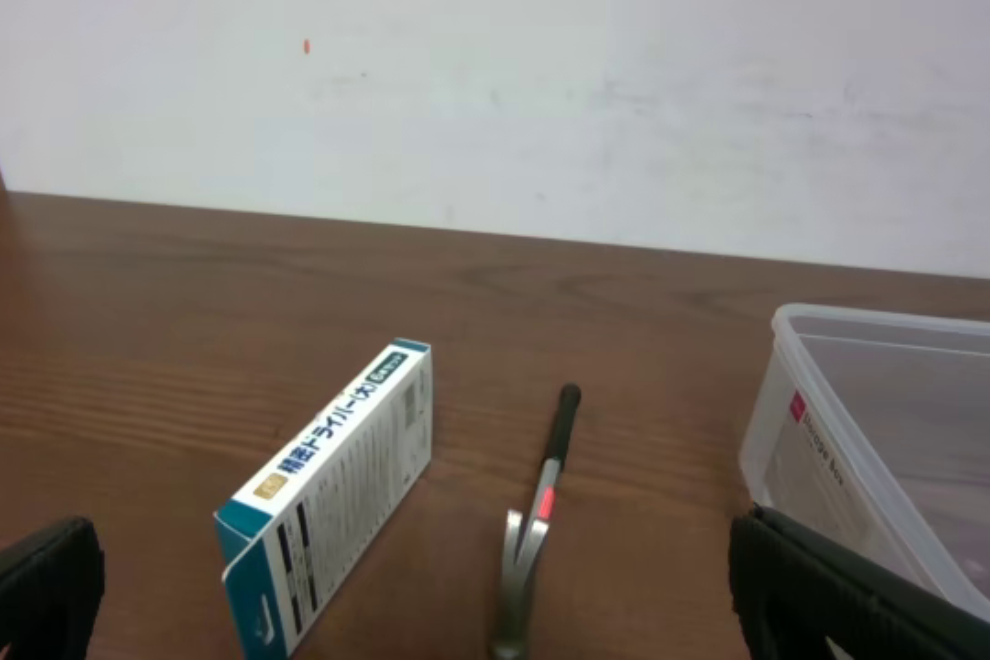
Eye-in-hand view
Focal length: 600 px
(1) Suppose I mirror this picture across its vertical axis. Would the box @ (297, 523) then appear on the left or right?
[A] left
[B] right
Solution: B
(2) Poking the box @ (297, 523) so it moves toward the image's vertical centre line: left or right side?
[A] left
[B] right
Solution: A
